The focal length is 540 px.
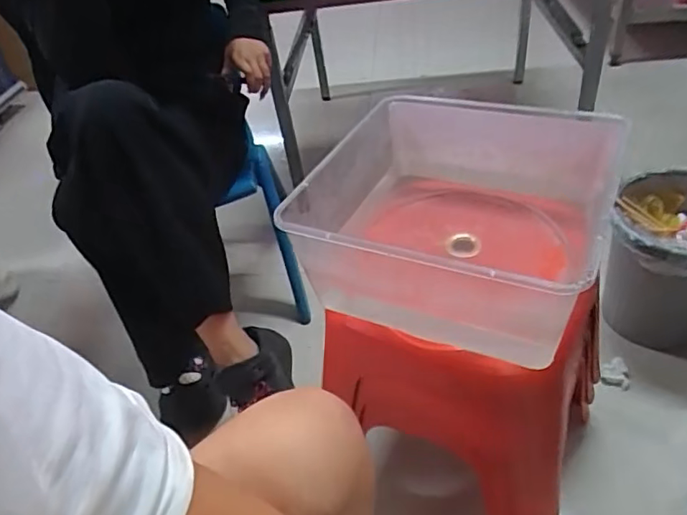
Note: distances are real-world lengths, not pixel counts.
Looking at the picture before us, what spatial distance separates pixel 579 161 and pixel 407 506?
23.26 inches

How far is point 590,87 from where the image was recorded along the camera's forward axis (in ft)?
4.250

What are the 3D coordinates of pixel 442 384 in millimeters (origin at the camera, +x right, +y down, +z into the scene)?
(110, 141, 599)

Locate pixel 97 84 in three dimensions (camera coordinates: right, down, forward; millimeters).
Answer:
(-331, -233, 734)

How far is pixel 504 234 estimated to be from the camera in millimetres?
641

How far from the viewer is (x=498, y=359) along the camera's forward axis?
20.81 inches

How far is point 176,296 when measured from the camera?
0.900 metres

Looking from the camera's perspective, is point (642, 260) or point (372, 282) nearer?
point (372, 282)

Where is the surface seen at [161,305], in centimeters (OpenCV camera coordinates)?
(-30.5, 8.0, 91.6)

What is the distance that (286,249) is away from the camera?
3.680 feet

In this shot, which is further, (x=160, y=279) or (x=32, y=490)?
(x=160, y=279)

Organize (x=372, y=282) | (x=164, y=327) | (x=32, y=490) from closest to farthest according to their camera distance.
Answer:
(x=32, y=490)
(x=372, y=282)
(x=164, y=327)

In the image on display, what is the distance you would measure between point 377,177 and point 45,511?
551 mm

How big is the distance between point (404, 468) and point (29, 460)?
0.764 meters

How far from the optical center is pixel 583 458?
92.2 cm

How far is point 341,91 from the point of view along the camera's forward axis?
218.3cm

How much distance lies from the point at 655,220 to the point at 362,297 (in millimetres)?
724

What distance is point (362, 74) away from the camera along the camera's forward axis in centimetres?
219.8

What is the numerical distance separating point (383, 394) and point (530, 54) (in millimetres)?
1743

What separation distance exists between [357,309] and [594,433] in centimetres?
60.2

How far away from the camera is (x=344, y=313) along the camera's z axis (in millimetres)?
603

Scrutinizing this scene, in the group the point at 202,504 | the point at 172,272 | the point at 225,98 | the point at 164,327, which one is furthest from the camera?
the point at 225,98

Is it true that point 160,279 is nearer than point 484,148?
No
